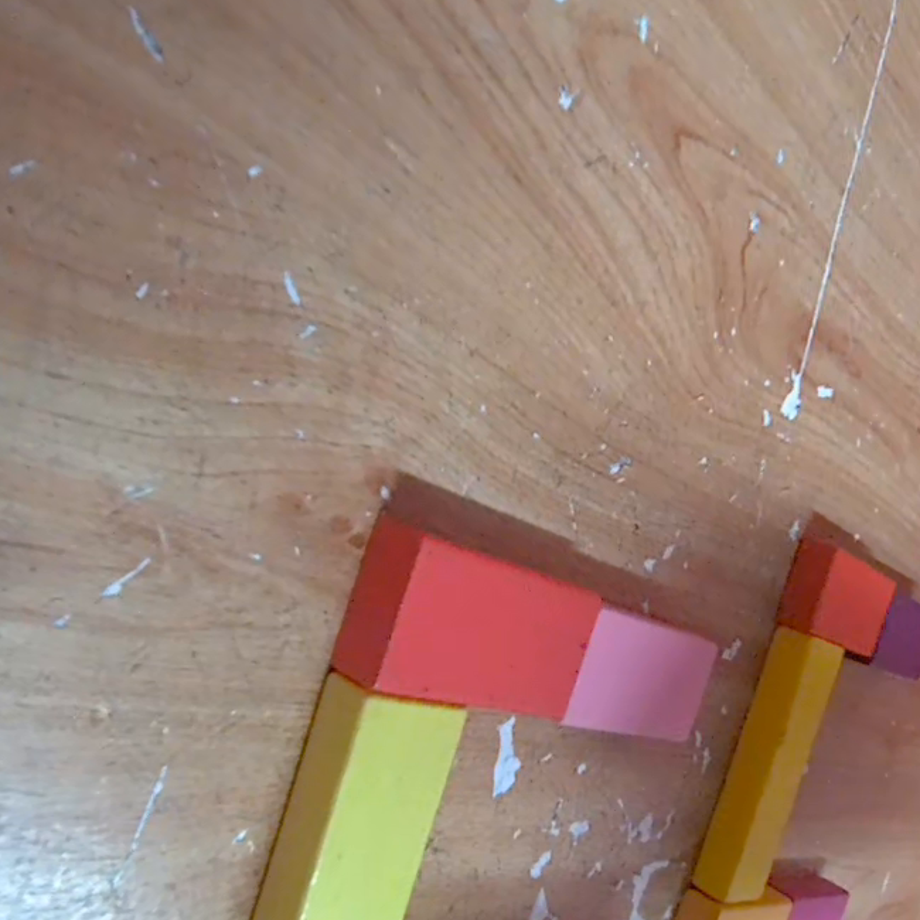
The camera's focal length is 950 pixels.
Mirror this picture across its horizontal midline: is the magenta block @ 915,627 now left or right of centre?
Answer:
right
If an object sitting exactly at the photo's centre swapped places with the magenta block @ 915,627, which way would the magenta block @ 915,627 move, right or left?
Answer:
left
